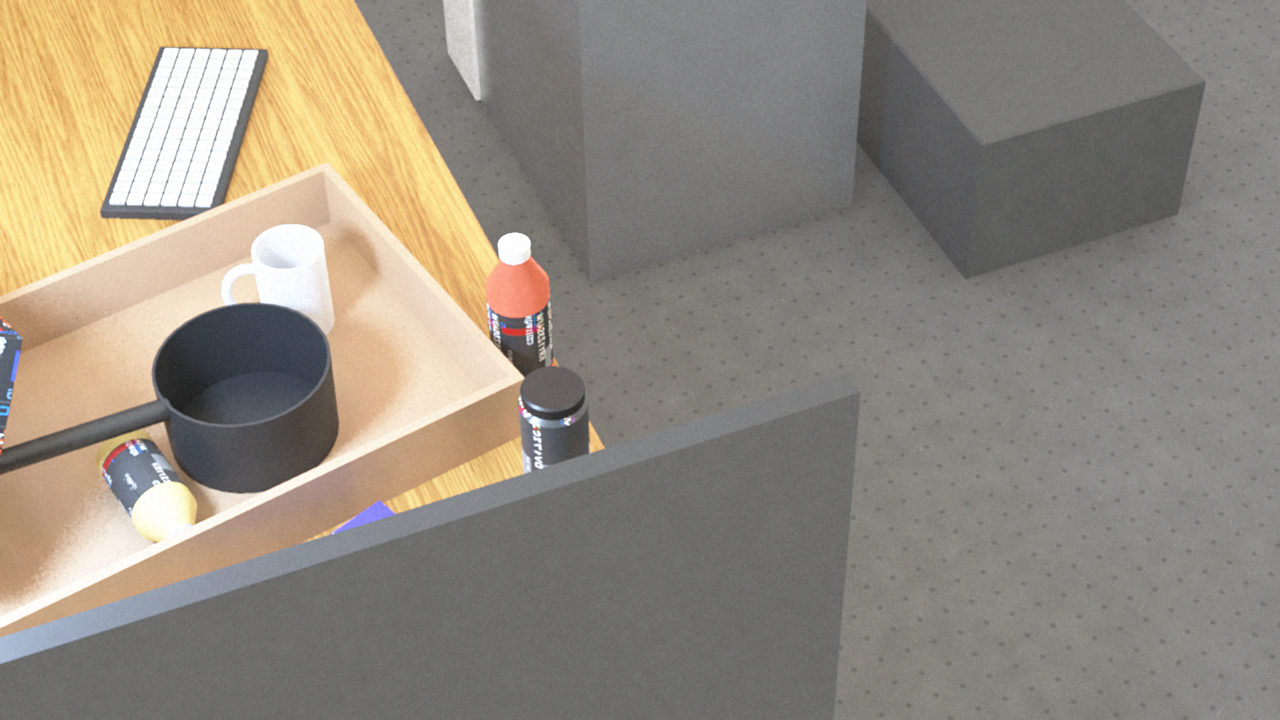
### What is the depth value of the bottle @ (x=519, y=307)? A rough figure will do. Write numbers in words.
two hundred seven centimetres

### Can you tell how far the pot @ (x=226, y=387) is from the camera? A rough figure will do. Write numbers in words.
two hundred fifteen centimetres

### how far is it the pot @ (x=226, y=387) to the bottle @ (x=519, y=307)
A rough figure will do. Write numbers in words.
thirty-two centimetres

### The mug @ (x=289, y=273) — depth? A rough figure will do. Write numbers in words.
two hundred thirteen centimetres

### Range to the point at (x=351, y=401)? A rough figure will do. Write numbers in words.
two hundred fourteen centimetres

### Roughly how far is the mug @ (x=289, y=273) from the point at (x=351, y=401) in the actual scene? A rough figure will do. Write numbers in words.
fourteen centimetres

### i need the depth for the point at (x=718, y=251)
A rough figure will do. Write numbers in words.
three hundred forty centimetres

